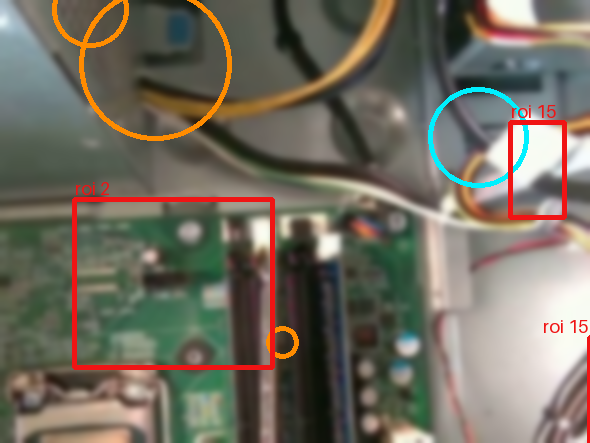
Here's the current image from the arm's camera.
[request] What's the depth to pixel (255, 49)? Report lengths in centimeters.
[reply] I'd say 21 centimetres.
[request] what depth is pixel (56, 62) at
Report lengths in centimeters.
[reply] 8 centimetres from the camera.
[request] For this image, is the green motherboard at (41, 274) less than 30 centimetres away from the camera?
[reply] Yes.
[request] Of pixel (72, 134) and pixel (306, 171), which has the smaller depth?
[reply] Pixel (72, 134) is closer to the camera.
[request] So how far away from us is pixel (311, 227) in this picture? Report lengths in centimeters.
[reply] Its depth is about 18 centimetres.
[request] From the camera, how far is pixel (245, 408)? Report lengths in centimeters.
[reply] Close to 18 centimetres.
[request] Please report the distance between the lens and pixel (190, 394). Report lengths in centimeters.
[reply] That's 18 centimetres.
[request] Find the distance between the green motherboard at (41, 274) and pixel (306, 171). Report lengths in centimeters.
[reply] My estimate is 10 centimetres.
